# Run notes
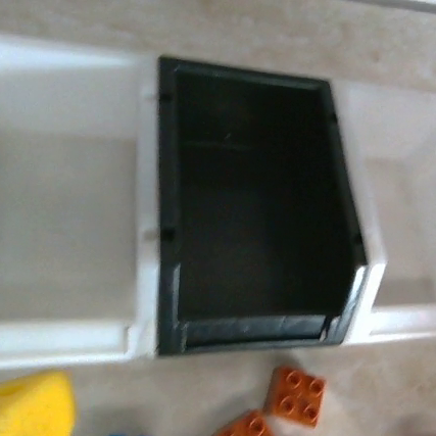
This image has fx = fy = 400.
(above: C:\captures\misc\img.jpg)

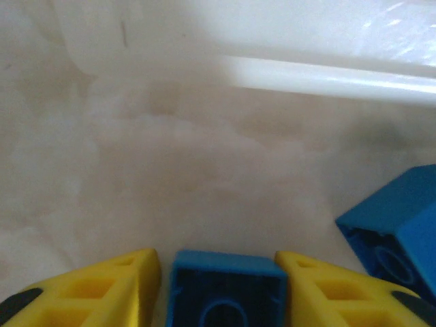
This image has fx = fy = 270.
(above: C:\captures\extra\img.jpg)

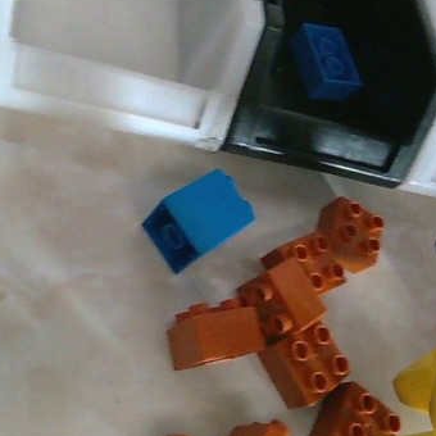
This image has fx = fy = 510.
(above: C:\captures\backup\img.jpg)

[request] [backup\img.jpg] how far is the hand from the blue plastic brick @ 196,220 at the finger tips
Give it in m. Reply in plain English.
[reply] The straight-line distance between the gripper tips and the blue plastic brick @ 196,220 is 0.143 meters.
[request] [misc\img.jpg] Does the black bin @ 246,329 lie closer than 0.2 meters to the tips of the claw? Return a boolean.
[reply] True
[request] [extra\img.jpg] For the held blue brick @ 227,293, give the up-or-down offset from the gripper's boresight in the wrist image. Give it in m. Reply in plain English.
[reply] Viewed through the wrist-mounted camera, the held blue brick @ 227,293 is displaced vertically from the gripper's boresight by 0.005 meters down.
